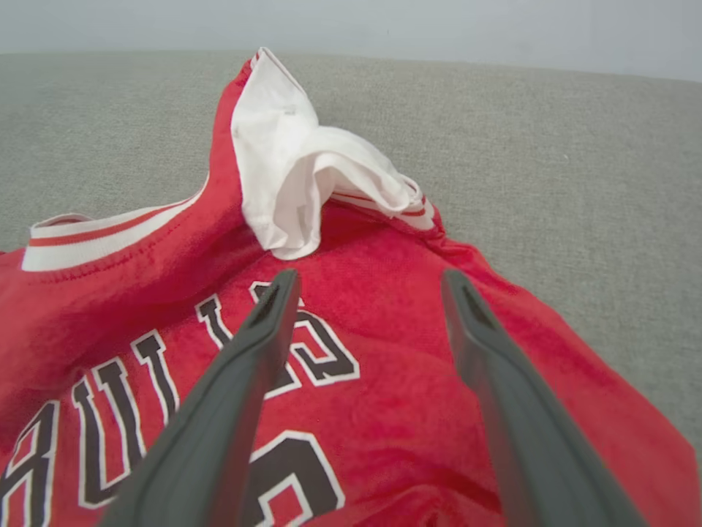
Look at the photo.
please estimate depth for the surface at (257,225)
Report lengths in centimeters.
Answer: 17.0 cm.
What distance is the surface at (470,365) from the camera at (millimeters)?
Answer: 83 mm.
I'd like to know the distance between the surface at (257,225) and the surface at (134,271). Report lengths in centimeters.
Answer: 5.5 cm.
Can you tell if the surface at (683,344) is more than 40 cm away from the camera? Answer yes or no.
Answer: No.
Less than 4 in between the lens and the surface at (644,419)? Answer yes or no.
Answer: No.
